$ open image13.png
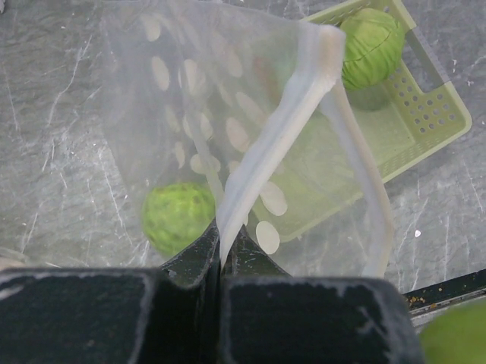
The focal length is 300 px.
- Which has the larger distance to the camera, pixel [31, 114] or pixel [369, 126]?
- pixel [369, 126]
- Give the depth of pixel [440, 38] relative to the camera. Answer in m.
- 0.474 metres
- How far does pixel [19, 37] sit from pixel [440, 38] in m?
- 0.608 metres
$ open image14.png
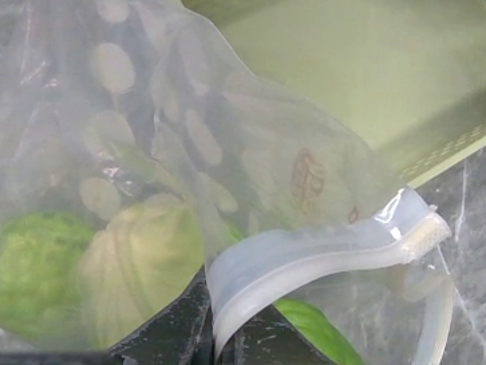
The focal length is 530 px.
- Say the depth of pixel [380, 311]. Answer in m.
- 0.388 metres
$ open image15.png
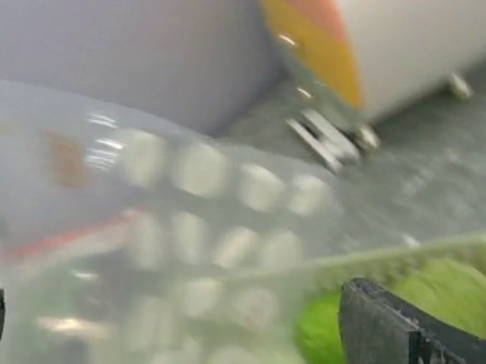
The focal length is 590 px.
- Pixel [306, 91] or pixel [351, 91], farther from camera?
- pixel [306, 91]
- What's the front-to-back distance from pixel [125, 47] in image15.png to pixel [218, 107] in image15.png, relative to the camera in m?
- 0.128 metres
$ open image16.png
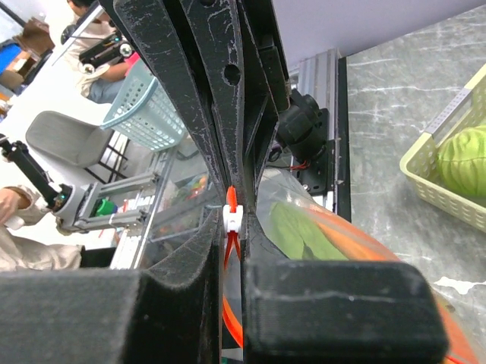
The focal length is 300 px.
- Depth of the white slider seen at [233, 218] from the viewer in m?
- 0.128 metres
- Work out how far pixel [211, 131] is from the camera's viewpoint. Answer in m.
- 0.148 metres
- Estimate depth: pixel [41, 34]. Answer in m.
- 2.601 metres
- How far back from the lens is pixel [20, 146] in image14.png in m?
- 0.362 metres
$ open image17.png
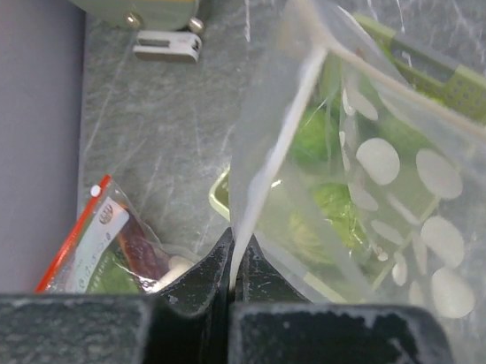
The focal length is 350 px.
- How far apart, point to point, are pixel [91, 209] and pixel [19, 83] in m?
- 0.210 metres
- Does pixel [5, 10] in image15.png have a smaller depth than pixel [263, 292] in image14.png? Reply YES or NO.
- NO
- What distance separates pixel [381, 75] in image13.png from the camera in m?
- 0.356 metres
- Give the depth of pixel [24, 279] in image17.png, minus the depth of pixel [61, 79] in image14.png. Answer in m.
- 0.089 metres
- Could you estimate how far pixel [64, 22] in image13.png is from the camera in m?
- 0.378 metres
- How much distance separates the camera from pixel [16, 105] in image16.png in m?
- 2.309 metres
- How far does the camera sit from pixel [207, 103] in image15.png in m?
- 0.831 metres
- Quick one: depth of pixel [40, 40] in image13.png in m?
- 0.370 metres
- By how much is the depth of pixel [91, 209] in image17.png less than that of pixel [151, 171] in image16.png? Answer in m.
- 0.383 metres
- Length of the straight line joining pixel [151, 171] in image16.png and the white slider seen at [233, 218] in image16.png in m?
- 0.769 metres
